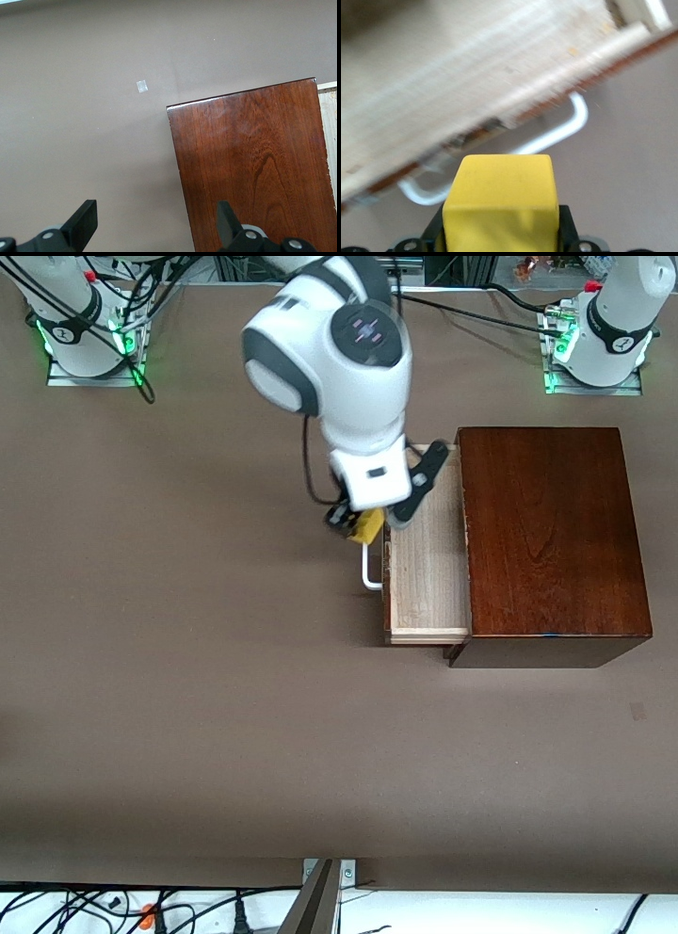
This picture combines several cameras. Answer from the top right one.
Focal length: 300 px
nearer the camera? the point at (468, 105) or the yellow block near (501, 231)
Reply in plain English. The yellow block near (501, 231), by the look of it.
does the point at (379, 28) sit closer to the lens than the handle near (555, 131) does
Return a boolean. True
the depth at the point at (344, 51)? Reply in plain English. 26.6 cm.
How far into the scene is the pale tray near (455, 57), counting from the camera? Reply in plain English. Looks like 26.5 cm.
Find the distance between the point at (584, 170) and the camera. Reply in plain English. Its depth is about 40.6 cm.
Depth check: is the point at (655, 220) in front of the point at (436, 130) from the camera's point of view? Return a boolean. False
